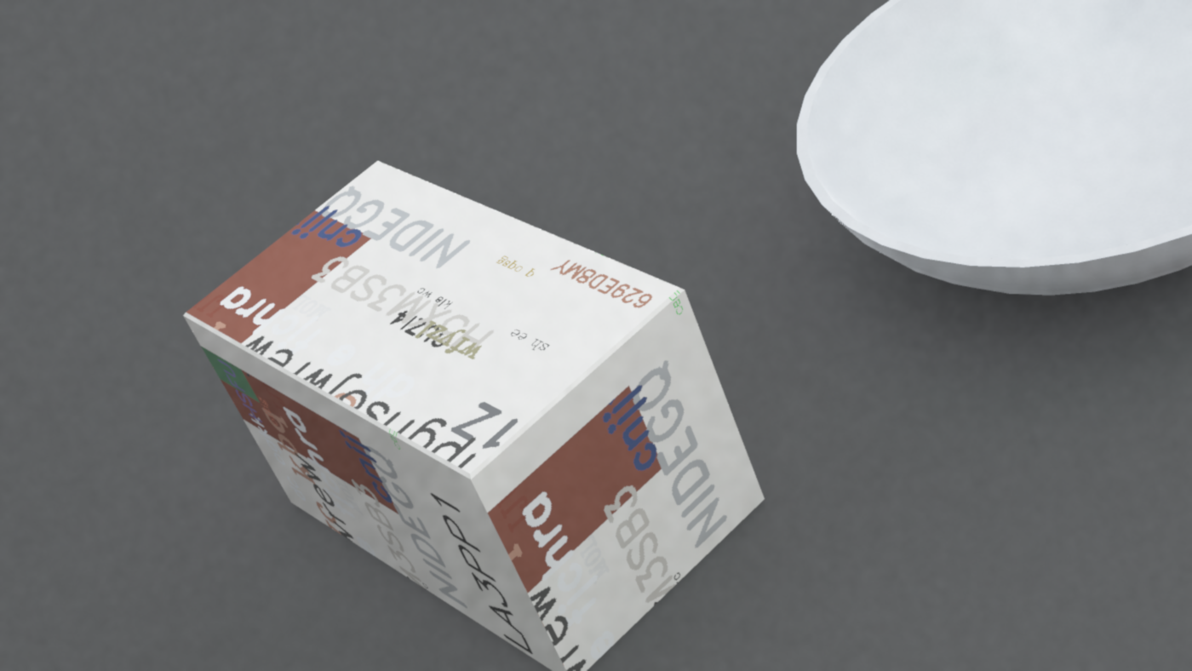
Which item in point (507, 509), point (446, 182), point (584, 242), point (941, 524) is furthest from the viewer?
point (446, 182)

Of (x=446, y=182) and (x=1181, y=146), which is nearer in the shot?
(x=1181, y=146)

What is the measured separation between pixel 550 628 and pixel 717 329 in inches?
5.03

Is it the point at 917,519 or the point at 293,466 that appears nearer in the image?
the point at 917,519

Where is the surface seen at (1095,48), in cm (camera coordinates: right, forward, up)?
(14.7, 62.6, 8.4)

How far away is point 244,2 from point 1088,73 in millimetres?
366

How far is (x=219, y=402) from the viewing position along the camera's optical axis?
651 mm

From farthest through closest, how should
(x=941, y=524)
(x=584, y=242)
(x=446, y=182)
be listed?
1. (x=446, y=182)
2. (x=584, y=242)
3. (x=941, y=524)

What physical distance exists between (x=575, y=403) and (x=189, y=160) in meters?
0.324

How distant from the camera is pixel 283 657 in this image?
1.825 ft

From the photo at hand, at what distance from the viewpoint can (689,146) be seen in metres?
0.673

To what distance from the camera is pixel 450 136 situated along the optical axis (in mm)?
723

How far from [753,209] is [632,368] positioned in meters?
0.154

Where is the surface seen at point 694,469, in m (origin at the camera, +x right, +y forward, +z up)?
(0.024, 0.521, -0.033)

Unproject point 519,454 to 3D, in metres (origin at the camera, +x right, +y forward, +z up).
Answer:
(-0.017, 0.480, -0.027)

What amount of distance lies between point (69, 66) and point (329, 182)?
185 mm

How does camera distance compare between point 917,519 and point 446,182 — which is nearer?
point 917,519

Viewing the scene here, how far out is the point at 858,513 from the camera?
0.529m

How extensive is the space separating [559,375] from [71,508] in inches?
8.30

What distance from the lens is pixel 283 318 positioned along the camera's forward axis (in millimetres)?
542

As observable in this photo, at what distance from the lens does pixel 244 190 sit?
29.13 inches

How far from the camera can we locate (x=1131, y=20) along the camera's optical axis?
2.044 ft

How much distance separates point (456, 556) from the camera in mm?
518
